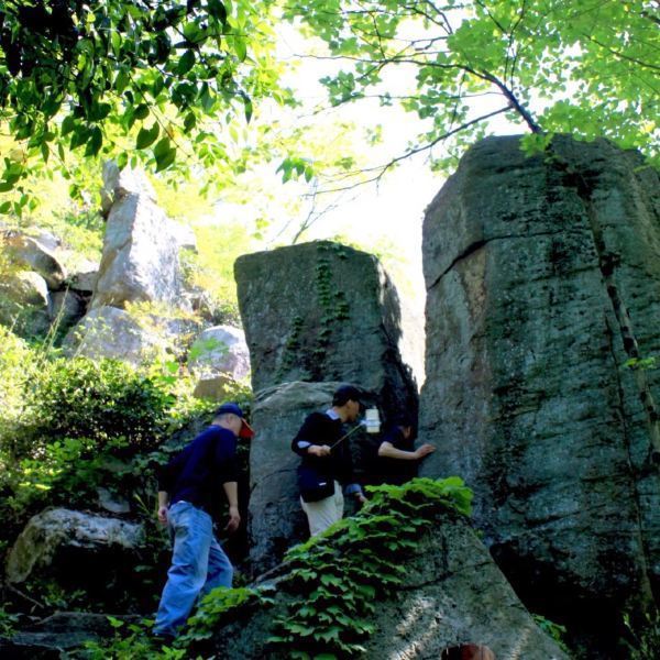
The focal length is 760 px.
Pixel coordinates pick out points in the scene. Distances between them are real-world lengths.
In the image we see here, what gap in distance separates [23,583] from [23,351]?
4153 mm

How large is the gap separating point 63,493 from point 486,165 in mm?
6682

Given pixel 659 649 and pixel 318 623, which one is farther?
pixel 659 649

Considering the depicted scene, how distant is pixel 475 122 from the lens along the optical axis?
371 inches

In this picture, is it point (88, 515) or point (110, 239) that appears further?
point (110, 239)

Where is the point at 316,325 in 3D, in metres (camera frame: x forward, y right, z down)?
(11.42, -0.21, -0.07)

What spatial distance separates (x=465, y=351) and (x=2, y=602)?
19.1 feet

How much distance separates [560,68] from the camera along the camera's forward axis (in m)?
9.64

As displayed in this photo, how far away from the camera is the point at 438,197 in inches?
407

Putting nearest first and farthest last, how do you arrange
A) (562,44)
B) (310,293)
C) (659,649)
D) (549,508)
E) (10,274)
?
1. (659,649)
2. (549,508)
3. (562,44)
4. (310,293)
5. (10,274)

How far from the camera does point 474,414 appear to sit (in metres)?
8.66

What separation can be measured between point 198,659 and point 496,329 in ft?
16.6

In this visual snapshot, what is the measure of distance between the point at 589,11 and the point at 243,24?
398 cm

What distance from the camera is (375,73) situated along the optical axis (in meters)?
9.03

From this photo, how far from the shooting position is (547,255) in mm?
8969

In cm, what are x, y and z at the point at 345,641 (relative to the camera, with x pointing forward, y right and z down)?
(536, 11, 219)

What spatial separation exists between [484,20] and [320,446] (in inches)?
202

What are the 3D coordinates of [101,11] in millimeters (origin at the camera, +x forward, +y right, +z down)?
(4438, -1329, -1854)

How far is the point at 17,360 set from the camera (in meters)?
11.0

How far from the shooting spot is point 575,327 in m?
8.58

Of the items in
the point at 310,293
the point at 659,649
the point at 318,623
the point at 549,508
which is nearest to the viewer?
the point at 318,623

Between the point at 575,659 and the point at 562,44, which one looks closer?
the point at 575,659

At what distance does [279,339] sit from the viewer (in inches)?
458
